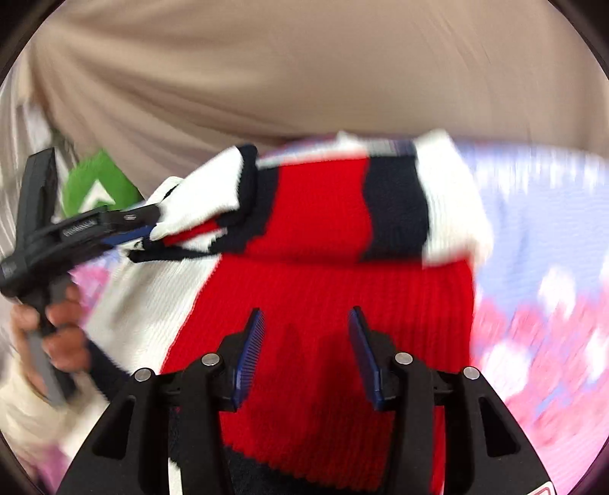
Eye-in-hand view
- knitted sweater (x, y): (324, 297)
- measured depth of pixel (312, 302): 7 inches
